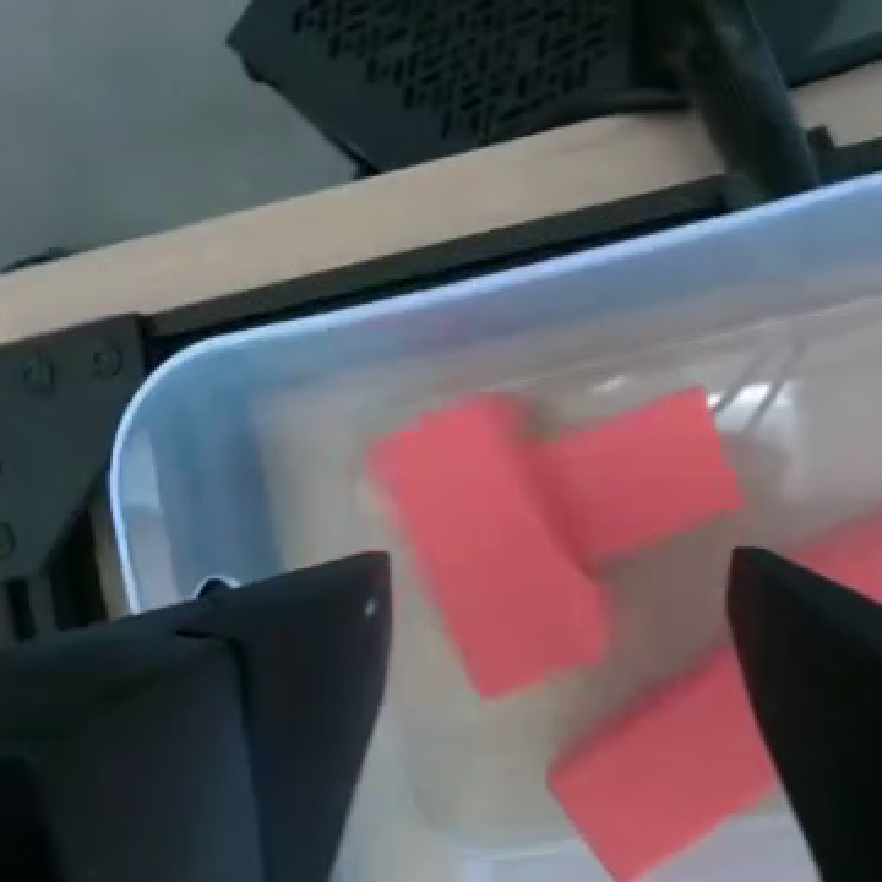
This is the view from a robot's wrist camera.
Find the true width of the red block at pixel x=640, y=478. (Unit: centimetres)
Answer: 4.0 cm
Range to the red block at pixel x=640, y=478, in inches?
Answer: 7.2 in
